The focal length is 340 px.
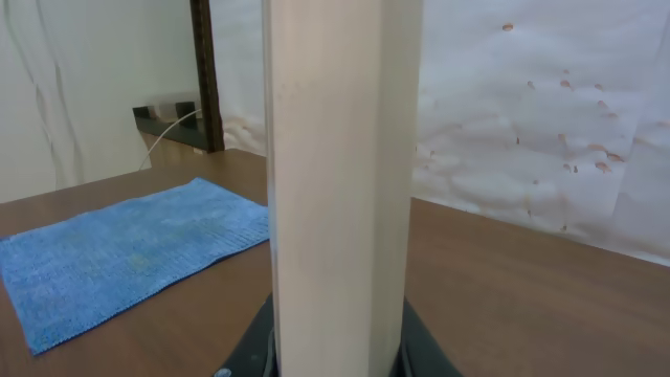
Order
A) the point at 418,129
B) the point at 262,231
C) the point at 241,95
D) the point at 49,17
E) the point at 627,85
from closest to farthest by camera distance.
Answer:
the point at 627,85
the point at 262,231
the point at 418,129
the point at 241,95
the point at 49,17

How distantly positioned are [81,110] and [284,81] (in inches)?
66.63

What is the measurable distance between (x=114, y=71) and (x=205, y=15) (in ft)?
2.72

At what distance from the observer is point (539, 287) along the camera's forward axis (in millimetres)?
342

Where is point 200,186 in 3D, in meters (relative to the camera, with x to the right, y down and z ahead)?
(-0.249, -0.008, 0.647)

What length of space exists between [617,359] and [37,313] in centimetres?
51.9

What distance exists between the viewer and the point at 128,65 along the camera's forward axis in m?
1.45

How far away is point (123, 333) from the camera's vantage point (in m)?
0.31

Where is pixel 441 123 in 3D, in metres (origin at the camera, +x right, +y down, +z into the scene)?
(0.160, -0.100, 0.504)

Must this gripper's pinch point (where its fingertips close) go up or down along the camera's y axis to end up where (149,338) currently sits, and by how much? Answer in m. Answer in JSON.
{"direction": "down", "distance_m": 0.102}

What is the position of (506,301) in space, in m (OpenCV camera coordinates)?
(0.166, 0.105, 0.327)

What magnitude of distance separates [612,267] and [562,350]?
157mm

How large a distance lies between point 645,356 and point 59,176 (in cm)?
175.7

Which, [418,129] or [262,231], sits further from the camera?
[418,129]

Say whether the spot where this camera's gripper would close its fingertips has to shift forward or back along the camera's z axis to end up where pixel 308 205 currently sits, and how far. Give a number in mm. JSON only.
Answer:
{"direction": "back", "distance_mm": 42}

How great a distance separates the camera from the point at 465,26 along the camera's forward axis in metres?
0.45

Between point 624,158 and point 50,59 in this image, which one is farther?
point 50,59

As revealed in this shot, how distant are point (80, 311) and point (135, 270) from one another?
6.9 cm

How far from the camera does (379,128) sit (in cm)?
5.4

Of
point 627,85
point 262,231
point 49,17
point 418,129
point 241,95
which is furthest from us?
point 49,17

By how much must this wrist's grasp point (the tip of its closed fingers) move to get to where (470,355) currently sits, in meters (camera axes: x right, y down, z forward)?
(0.110, 0.100, 0.172)

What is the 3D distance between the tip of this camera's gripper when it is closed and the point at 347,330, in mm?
39

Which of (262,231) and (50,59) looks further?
(50,59)

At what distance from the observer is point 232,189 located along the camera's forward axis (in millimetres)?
634

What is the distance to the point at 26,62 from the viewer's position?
1.25 m

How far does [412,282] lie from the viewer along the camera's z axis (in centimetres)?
36.1

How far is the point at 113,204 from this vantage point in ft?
1.93
